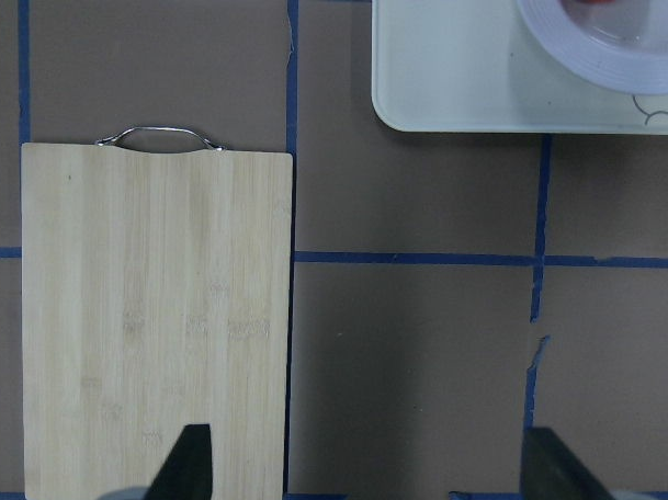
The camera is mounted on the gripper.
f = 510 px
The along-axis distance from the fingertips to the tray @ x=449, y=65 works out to 13.2 inches.
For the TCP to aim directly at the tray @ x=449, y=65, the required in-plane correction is 4.1 inches right and 8.1 inches up.
